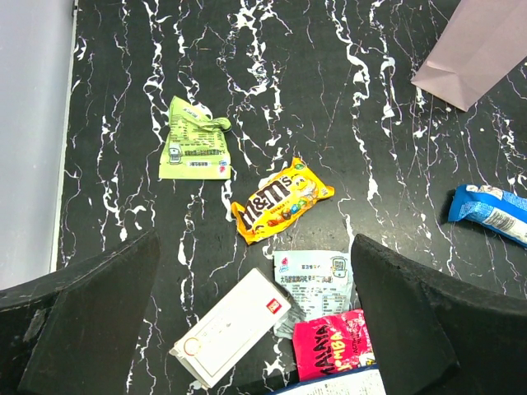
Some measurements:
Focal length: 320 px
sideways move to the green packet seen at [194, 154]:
left by 76 mm
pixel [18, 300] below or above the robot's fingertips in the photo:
below
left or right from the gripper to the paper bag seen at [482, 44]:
right
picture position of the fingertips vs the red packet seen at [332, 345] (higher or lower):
higher
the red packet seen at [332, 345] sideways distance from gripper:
right by 79 mm
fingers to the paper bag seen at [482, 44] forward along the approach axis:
263 mm
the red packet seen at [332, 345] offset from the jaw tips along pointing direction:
17 mm
